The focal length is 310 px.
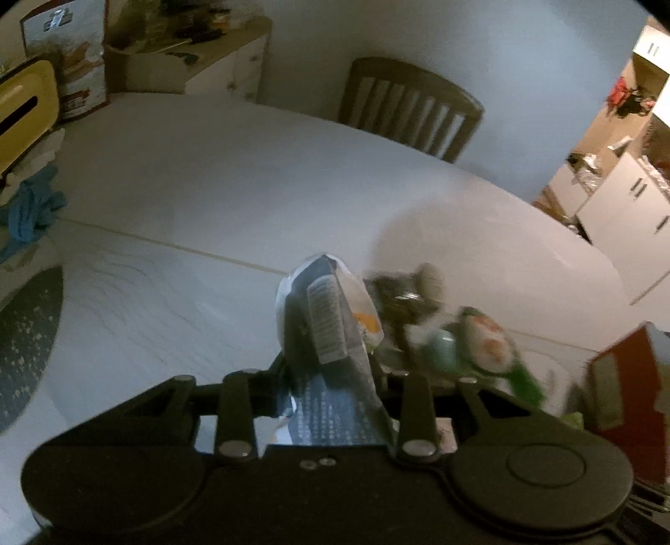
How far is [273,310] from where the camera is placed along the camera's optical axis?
0.251m

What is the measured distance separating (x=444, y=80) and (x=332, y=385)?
1.023 m

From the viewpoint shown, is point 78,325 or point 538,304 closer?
point 78,325

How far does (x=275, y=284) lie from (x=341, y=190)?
0.513 ft

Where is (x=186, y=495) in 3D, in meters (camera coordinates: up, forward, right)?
(-0.038, 0.043, -0.026)

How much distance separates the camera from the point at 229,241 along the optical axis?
279 millimetres

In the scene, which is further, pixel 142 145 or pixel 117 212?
pixel 142 145

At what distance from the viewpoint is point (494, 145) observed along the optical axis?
1.030 m

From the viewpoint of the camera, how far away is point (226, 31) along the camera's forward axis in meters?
0.614

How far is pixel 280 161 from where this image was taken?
363mm

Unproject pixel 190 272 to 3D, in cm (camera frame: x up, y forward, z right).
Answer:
(1.1, 25.1, -12.0)

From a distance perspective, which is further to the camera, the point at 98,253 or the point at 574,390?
the point at 574,390

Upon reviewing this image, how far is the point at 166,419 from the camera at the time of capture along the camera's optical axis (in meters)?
0.066

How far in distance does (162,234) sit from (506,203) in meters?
0.507

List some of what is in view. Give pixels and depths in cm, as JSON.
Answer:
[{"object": "dark plastic packet", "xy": [325, 327], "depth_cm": 11.0}]

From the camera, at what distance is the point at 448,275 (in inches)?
12.86

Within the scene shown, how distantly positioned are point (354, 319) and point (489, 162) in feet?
4.249

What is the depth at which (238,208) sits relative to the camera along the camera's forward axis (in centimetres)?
30.4
